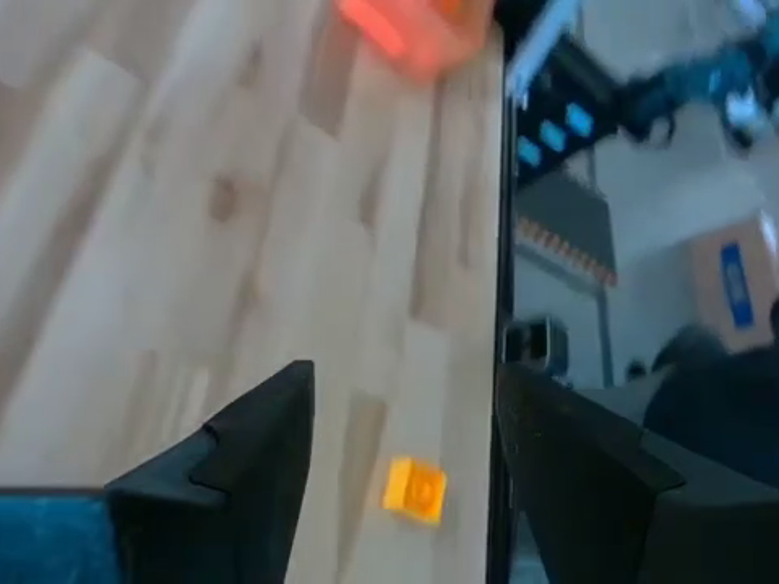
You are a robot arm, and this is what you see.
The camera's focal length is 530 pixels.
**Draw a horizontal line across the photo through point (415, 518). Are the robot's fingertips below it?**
No.

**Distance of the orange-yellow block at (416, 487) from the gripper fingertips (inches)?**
About 10.0 inches.

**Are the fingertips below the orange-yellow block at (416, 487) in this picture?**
No.

